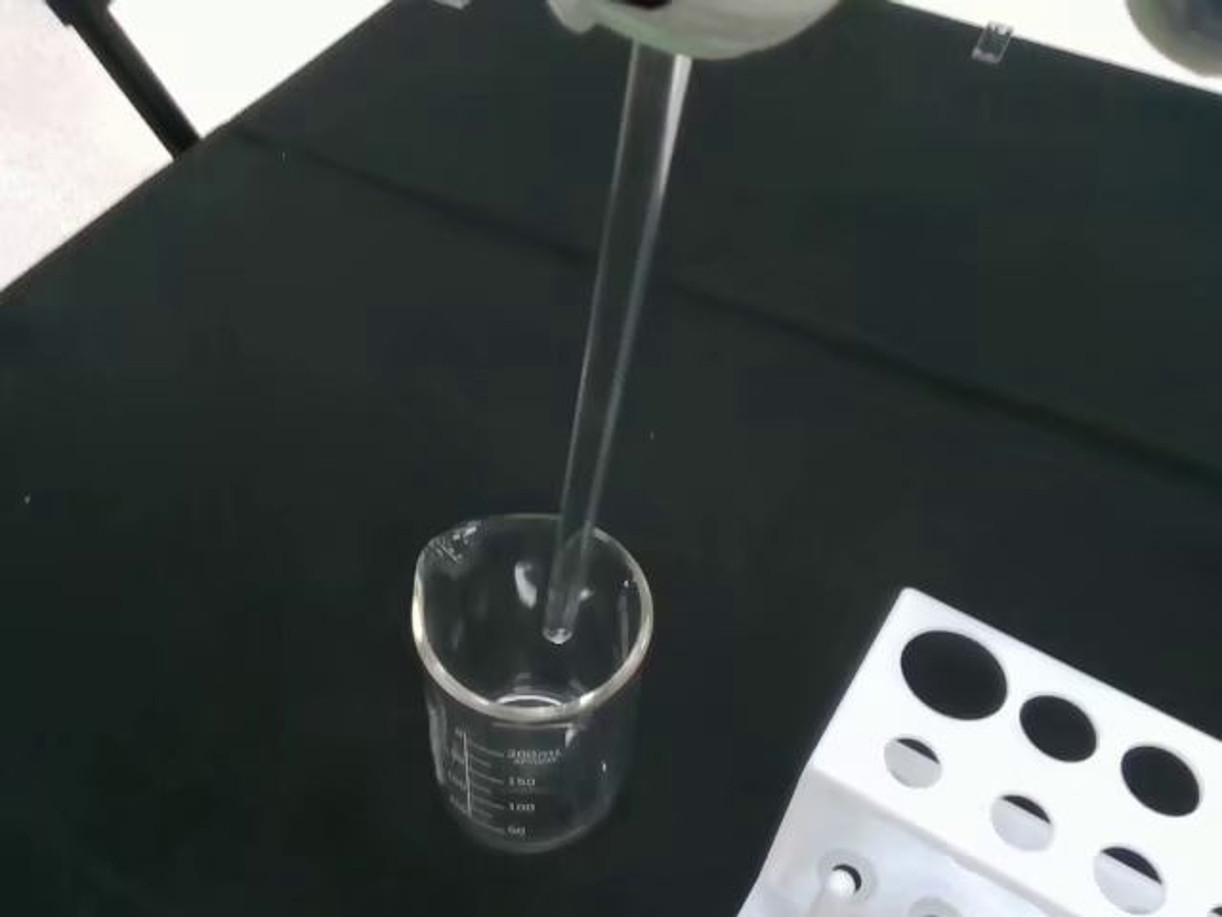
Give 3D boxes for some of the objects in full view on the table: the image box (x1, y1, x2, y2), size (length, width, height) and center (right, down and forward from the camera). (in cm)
- clear glass beaker: [412, 516, 653, 852], [6.6, 6.5, 9.6], [-2.5, 7.3, 36.3] cm

